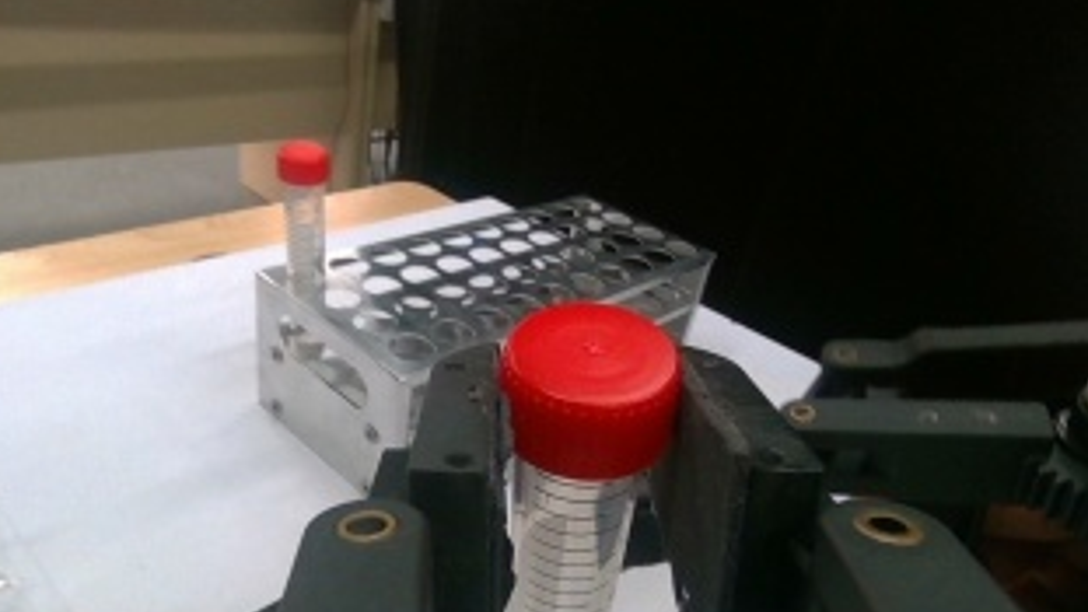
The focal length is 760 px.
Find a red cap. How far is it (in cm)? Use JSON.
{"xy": [589, 361], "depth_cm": 10.0}
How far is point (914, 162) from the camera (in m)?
0.960
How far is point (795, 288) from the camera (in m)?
1.128
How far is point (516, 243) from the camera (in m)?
0.414
